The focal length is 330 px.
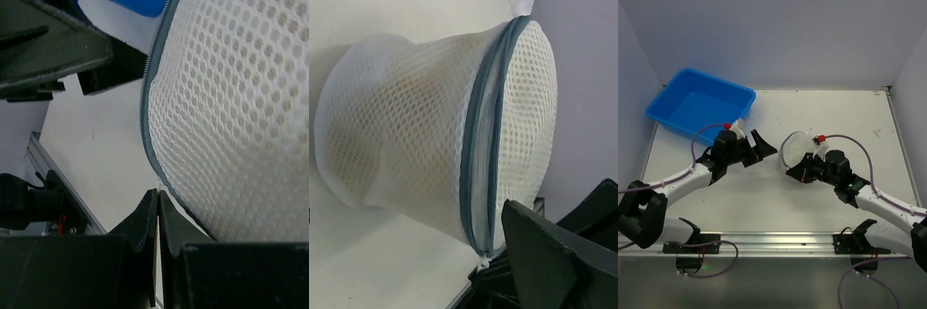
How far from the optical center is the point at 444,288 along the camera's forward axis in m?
0.439

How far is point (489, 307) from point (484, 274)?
0.352 m

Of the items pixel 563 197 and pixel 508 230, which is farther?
pixel 563 197

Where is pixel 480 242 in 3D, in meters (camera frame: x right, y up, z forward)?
(0.010, -0.052, 0.196)

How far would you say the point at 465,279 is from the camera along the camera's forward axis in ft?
1.602

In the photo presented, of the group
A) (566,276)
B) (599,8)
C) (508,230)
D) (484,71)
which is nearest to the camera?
(566,276)

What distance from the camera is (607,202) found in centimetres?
24.0

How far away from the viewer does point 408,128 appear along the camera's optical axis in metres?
0.186

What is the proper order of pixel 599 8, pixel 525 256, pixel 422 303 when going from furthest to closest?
pixel 599 8, pixel 422 303, pixel 525 256

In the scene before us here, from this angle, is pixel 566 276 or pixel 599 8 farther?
pixel 599 8

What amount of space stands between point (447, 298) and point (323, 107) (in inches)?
12.96

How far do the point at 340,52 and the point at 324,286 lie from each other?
0.656ft

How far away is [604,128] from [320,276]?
601 mm

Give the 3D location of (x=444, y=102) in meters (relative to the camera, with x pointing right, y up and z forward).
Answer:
(-0.011, 0.028, 0.177)

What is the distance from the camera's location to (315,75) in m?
0.247

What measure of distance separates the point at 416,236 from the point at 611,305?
1.067ft

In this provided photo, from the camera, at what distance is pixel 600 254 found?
0.293ft

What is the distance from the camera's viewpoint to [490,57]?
0.178 m

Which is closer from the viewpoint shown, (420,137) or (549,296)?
(549,296)

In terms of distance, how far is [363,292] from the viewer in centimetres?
30.9

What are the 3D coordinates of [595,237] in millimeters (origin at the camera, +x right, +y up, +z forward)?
(87, -55, 227)

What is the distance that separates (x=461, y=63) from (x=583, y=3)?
568mm

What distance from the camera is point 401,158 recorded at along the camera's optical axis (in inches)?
7.51
